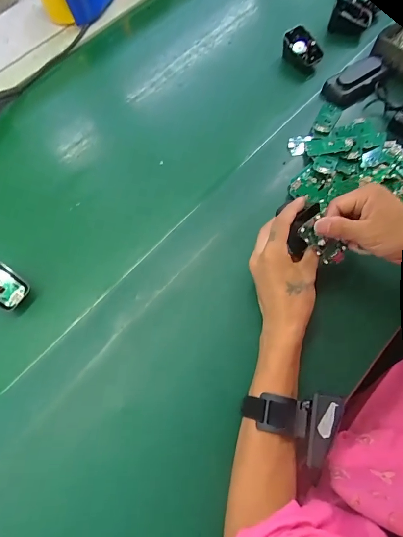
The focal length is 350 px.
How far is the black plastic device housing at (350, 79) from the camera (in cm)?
56.2
